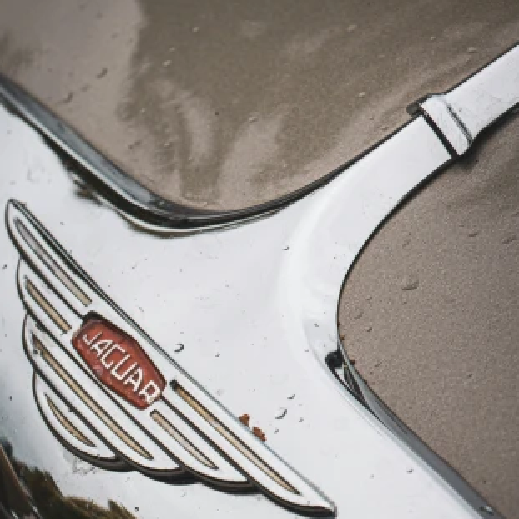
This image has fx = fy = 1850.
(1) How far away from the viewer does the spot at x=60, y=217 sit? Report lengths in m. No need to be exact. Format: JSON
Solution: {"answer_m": 0.47}
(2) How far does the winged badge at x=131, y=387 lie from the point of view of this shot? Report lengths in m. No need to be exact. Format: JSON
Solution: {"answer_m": 0.44}
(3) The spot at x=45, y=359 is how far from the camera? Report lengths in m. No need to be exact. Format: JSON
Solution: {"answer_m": 0.46}
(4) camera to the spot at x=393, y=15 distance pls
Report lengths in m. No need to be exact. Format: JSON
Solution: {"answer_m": 0.46}
